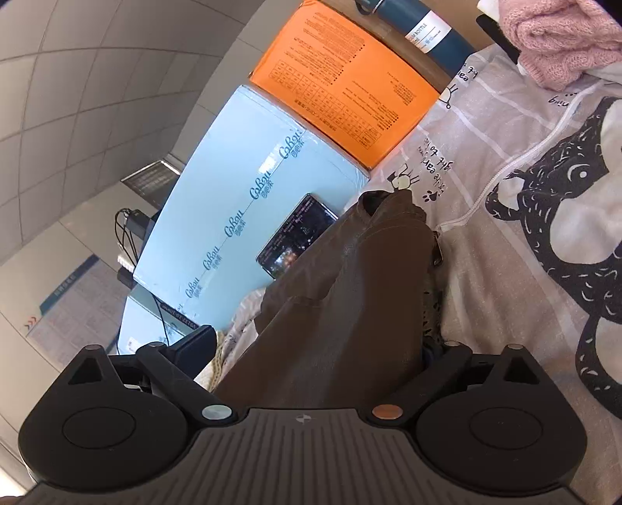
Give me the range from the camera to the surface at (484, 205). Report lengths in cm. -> About 15.2 centimetres
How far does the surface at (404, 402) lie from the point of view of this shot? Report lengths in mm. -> About 61 millimetres
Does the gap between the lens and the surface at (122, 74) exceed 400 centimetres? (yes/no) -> No
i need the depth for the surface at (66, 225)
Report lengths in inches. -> About 86.7 inches
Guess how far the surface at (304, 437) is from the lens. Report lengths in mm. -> About 51 millimetres
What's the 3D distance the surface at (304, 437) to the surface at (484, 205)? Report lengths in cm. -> About 16.6 centimetres
